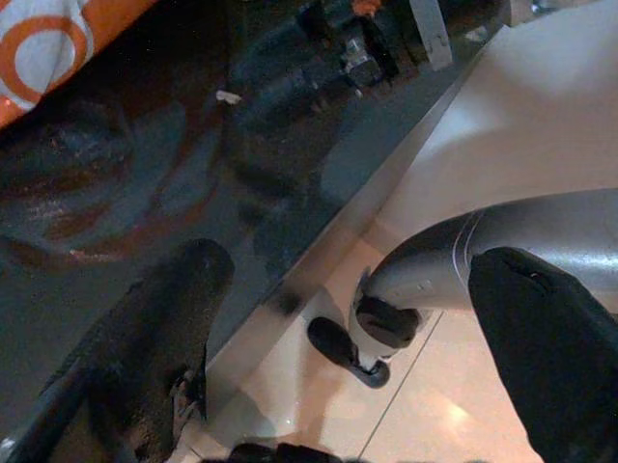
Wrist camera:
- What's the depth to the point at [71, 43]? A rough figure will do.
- It's 26 cm away.
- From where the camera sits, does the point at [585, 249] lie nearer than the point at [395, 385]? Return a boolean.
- True
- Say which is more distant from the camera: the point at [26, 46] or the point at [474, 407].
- The point at [474, 407] is further.
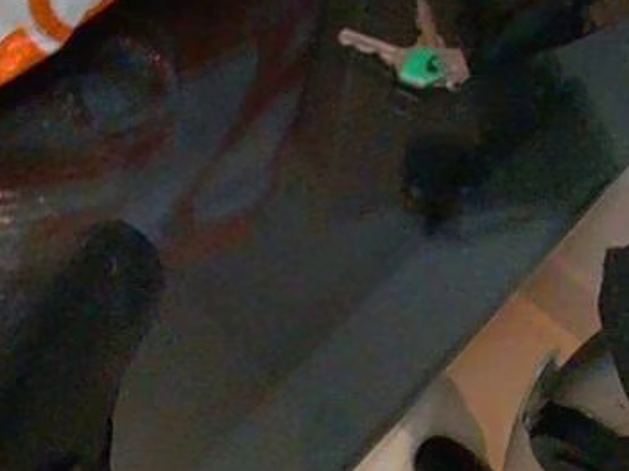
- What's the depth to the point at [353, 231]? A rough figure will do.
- It's 26 cm away.
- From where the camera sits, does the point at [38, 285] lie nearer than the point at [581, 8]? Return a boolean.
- True
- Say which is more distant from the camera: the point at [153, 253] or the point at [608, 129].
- The point at [608, 129] is further.
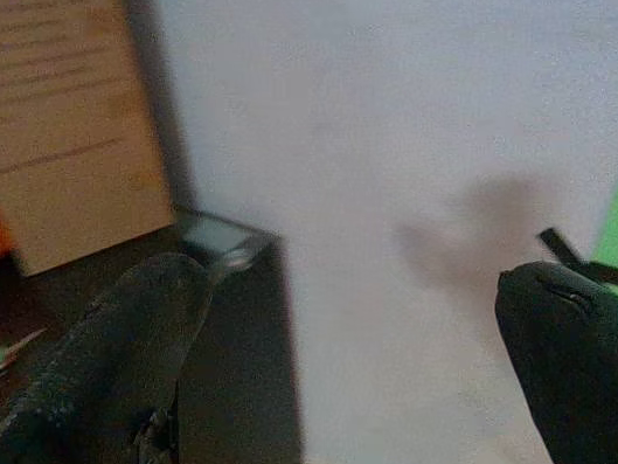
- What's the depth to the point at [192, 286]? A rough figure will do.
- It's 9 cm away.
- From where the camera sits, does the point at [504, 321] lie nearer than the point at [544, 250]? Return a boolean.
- True
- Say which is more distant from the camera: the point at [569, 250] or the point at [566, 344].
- The point at [569, 250] is further.
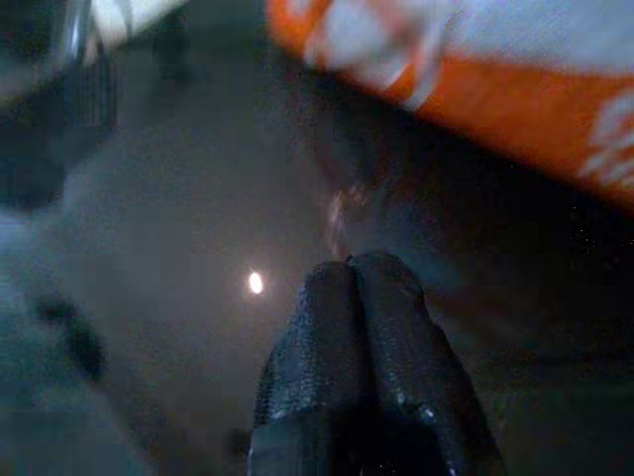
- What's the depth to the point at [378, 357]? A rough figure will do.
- It's 6 cm away.
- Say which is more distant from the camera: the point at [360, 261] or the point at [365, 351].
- The point at [360, 261] is further.
